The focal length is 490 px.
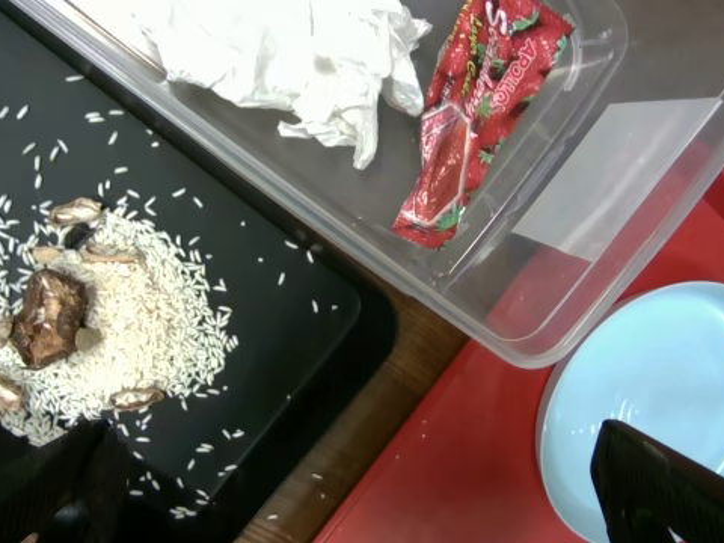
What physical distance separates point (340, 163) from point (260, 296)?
0.08 metres

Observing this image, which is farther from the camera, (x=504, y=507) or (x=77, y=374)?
(x=504, y=507)

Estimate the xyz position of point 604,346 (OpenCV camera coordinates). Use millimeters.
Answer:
(151, 47, 307)

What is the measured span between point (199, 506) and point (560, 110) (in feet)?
0.99

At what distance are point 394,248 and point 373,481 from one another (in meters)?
0.14

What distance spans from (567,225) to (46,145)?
244mm

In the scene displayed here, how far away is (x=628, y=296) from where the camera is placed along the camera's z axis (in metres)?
0.31

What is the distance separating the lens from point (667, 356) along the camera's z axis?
0.32 m

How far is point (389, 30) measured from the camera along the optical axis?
204mm

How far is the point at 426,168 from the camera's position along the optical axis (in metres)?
0.24

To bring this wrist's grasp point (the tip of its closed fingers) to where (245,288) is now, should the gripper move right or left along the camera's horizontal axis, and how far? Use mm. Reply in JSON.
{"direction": "left", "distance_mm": 59}

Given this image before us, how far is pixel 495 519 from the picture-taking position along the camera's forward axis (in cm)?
32.1

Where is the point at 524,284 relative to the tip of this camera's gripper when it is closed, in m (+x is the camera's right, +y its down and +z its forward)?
(0.077, -0.028, 0.131)

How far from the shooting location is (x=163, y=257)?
244 millimetres

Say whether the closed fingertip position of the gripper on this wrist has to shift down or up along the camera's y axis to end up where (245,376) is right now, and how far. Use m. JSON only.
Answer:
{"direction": "down", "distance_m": 0.024}

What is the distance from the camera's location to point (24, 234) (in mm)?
231

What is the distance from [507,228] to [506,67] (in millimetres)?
82

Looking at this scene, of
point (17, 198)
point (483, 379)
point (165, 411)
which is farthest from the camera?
point (483, 379)

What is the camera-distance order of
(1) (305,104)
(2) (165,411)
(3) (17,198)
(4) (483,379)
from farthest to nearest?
(4) (483,379), (2) (165,411), (3) (17,198), (1) (305,104)

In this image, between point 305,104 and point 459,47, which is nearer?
point 305,104

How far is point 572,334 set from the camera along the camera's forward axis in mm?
181

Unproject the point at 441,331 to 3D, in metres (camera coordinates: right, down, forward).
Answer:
(0.046, 0.035, 0.287)

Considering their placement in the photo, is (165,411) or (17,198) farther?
(165,411)

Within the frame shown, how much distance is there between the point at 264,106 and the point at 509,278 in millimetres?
142

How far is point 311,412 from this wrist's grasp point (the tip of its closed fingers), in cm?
18.2

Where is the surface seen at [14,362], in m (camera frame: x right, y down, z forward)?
(-0.174, 0.046, 0.241)

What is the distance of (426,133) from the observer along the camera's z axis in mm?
240
